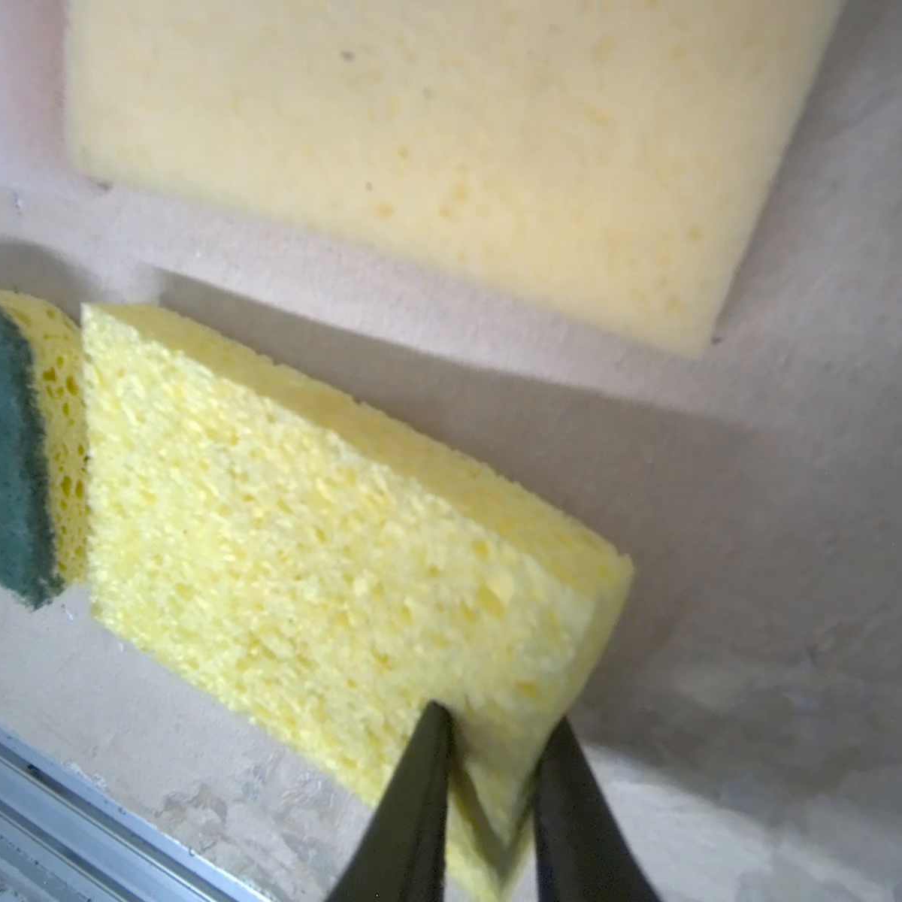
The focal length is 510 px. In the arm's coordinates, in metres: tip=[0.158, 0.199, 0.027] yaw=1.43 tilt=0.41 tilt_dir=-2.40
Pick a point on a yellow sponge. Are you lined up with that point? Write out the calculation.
Yellow sponge: pixel (325, 531)
Spot straight below the gripper: (494, 735)
Error right in the picture ≈ -0.028 m
Error up in the picture ≈ 0.036 m
Picture right, in the arm's axes = (cos(yaw), sin(yaw)) = (cos(1.43), sin(1.43)) = (0.140, 0.990)
Picture up, in the arm's axes = (-sin(yaw), cos(yaw)) = (-0.990, 0.140)
Move = error right × picture right + error up × picture up = -0.028 × (0.140, 0.990) + 0.036 × (-0.990, 0.140) = (-0.040, -0.023) m
Goal = tip + move = (0.158, 0.199) + (-0.040, -0.023) = (0.118, 0.176) m
Distance to move = √((-0.040)² + (-0.023)²) = 0.046 m
Lined up (within 0.02 m)? 0.046 ≥ 0.02, so no
